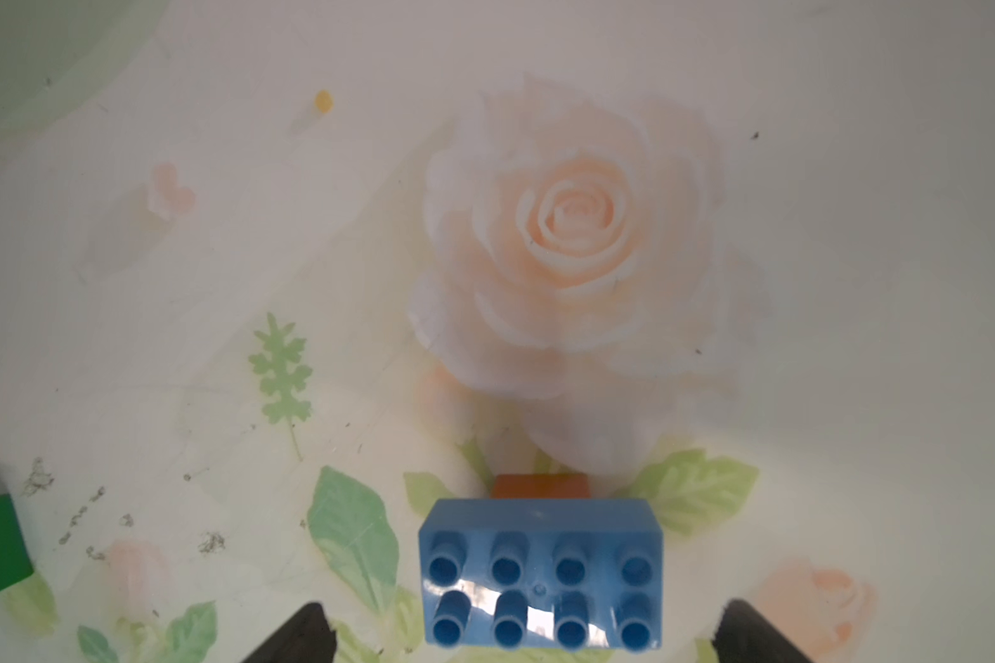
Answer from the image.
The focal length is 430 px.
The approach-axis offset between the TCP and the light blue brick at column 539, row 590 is 1.3 centimeters.
